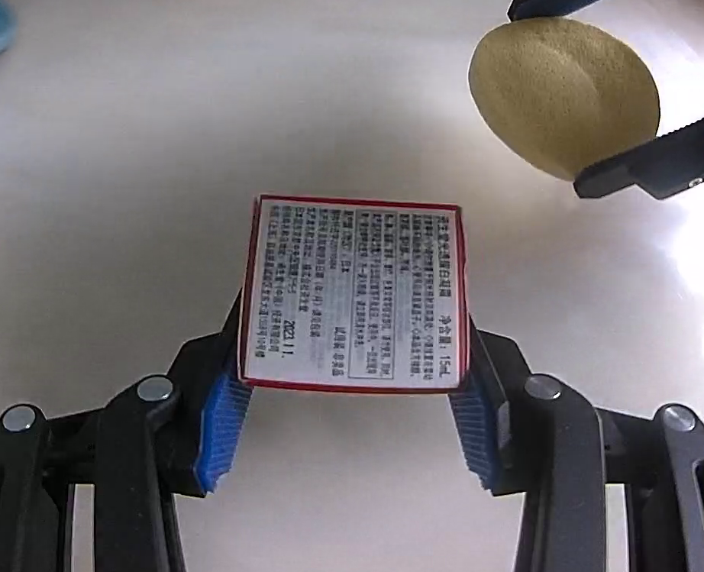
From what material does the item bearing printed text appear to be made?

Cardboard or paperboard

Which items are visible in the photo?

A printed box, a tan rounded object, black grippers, and part of a blue object

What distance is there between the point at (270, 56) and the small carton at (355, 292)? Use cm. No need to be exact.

17 cm

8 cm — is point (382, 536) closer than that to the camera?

no

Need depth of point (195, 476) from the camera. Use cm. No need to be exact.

7 cm

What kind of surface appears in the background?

A plain, pale, smooth surface

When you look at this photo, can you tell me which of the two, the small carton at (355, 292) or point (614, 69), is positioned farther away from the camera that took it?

point (614, 69)

